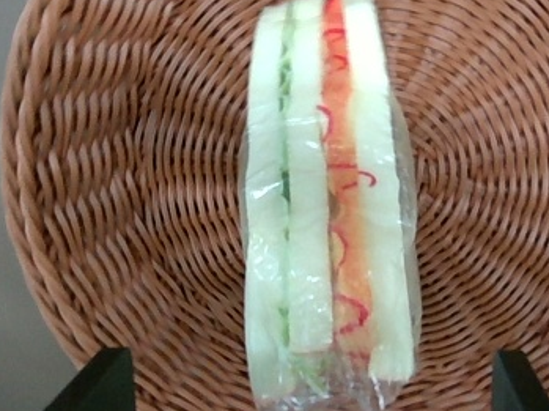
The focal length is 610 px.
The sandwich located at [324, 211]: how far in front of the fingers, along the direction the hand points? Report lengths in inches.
0.7 in
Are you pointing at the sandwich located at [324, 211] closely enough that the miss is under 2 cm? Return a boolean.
false
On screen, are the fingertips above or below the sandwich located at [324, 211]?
below
